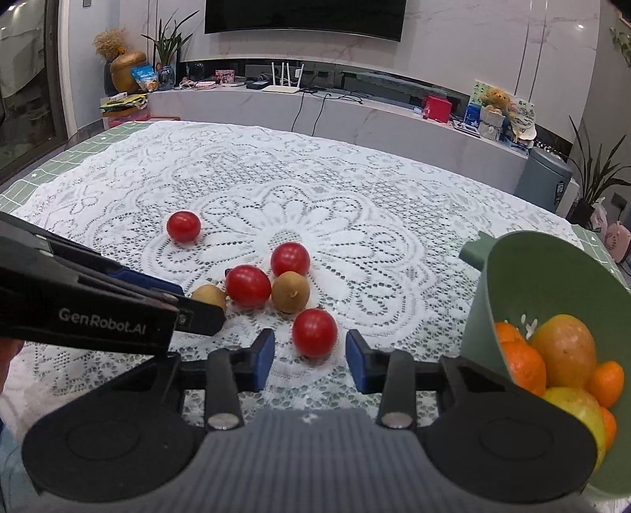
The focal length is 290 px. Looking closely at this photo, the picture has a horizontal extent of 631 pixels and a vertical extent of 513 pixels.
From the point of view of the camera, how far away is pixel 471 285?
0.24 meters

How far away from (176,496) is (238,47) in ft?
6.83

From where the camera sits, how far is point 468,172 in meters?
1.33

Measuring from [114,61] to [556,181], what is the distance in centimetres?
287.3

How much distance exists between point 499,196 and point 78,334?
0.53 meters

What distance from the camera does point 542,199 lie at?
1.04 m

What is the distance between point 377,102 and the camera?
1413 millimetres

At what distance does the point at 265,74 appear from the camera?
60.18 inches

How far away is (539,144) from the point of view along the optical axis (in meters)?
1.22

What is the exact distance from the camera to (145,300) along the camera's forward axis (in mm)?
95

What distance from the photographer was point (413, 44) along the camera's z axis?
119.9cm

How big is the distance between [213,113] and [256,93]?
0.33m

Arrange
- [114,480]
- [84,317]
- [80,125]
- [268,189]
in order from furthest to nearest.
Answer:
[80,125], [268,189], [84,317], [114,480]

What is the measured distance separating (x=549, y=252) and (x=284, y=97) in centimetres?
154.7

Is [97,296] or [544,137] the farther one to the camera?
[544,137]

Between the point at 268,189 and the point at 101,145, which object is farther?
the point at 101,145

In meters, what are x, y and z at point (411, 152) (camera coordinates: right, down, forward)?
(0.517, -0.581, 1.379)

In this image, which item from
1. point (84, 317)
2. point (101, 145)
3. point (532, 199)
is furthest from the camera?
point (532, 199)

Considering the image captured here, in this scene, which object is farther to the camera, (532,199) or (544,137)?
(544,137)

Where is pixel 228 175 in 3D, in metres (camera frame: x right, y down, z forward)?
(-0.105, -0.115, 0.358)

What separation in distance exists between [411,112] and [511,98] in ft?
2.03

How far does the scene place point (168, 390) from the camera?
0.216 ft

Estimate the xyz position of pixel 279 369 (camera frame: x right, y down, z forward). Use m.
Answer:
(-0.020, 0.063, 0.172)
